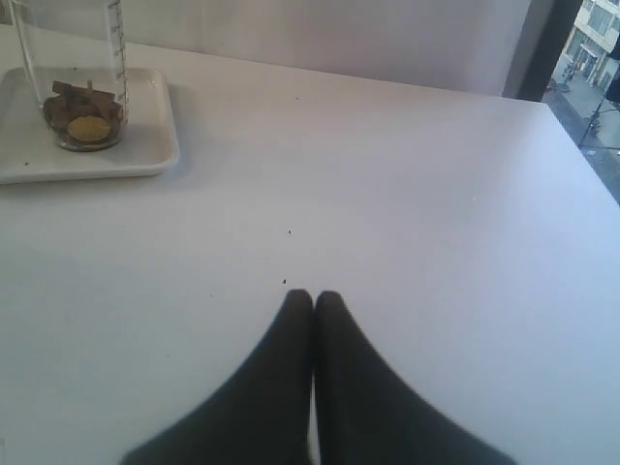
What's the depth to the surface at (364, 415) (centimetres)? 6.7 cm
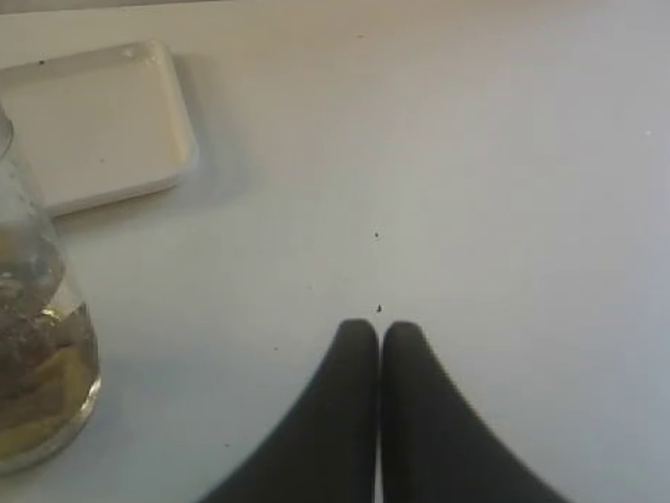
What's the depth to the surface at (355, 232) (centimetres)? 41.3 cm
